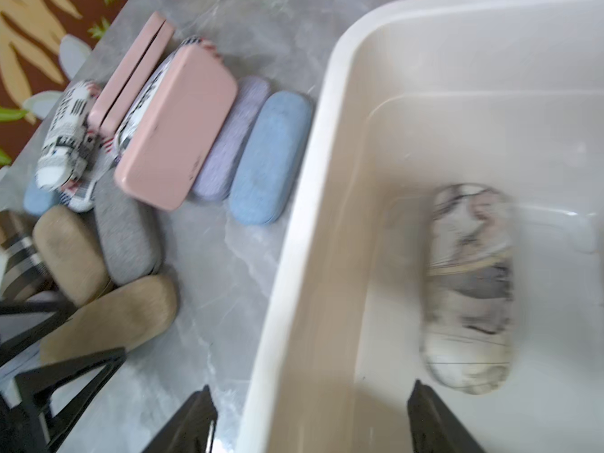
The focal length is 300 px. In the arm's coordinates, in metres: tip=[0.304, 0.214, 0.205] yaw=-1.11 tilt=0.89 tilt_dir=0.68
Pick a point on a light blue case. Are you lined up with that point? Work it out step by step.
Light blue case: at (272, 155)
Where the gripper would land if lowered straight down: (360, 386)
Error right in the picture: about -0.081 m
Error up in the picture: about 0.218 m
Picture right, in the arm's axes = (cos(yaw), sin(yaw)) = (cos(-1.11), sin(-1.11)) = (0.445, -0.896)
Picture up, in the arm's axes = (-sin(yaw), cos(yaw)) = (0.896, 0.445)
Move = error right * picture right + error up * picture up = -0.081 * (0.445, -0.896) + 0.218 * (0.896, 0.445) = (0.159, 0.170) m
New position = tip + move = (0.304, 0.214) + (0.159, 0.170) = (0.463, 0.384) m
Length of the move = sqrt(0.159^2 + 0.170^2) = 0.233 m
Lined up (within 0.02 m)? 0.233 >= 0.02, so no
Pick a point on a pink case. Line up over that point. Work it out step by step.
Pink case: at (191, 105)
Where the gripper would land if lowered straight down: (360, 386)
Error right in the picture: about -0.155 m
Error up in the picture: about 0.253 m
Picture right, in the arm's axes = (cos(yaw), sin(yaw)) = (cos(-1.11), sin(-1.11)) = (0.445, -0.896)
Picture up, in the arm's axes = (-sin(yaw), cos(yaw)) = (0.896, 0.445)
Move = error right * picture right + error up * picture up = -0.155 * (0.445, -0.896) + 0.253 * (0.896, 0.445) = (0.158, 0.251) m
New position = tip + move = (0.304, 0.214) + (0.158, 0.251) = (0.462, 0.465) m
Length of the move = sqrt(0.158^2 + 0.251^2) = 0.297 m
Lined up already (within 0.02 m)? 0.297 >= 0.02, so no
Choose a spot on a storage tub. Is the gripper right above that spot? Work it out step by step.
Storage tub: at (560, 93)
Where the gripper would land if lowered straight down: (360, 386)
Error right in the picture: about 0.133 m
Error up in the picture: about 0.145 m
Picture right, in the arm's axes = (cos(yaw), sin(yaw)) = (cos(-1.11), sin(-1.11)) = (0.445, -0.896)
Picture up, in the arm's axes = (-sin(yaw), cos(yaw)) = (0.896, 0.445)
Move = error right * picture right + error up * picture up = 0.133 * (0.445, -0.896) + 0.145 * (0.896, 0.445) = (0.189, -0.055) m
New position = tip + move = (0.304, 0.214) + (0.189, -0.055) = (0.493, 0.159) m
Length of the move = sqrt(0.189^2 + (-0.055)^2) = 0.197 m
Lined up (within 0.02 m)? 0.197 >= 0.02, so no
